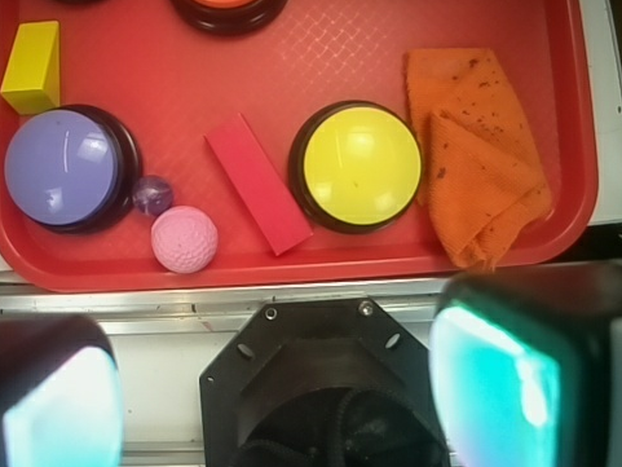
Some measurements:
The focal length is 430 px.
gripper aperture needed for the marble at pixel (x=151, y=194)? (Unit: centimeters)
2.4 centimeters

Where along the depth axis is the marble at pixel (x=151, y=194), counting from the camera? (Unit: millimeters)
258 millimeters

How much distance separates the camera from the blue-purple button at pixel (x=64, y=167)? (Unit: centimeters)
24.7 centimeters

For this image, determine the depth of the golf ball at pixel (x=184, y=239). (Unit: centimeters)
24.9 centimeters

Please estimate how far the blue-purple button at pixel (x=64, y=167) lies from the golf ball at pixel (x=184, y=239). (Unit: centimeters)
8.3 centimeters

